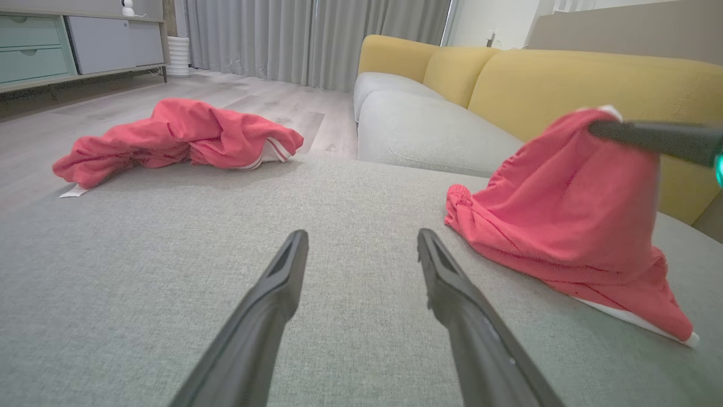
[request] camera to the yellow backrest near <564, 74> distance pls
[reply] It's 904 millimeters away.
[request] How far would I have to move to get from the yellow backrest near <564, 74> to point <300, 345> in a straight line?
[reply] I get 1172 millimeters.
[request] Can you see whether point <300, 345> or point <490, 316> is farther from the camera?
[reply] The more distant is point <300, 345>.
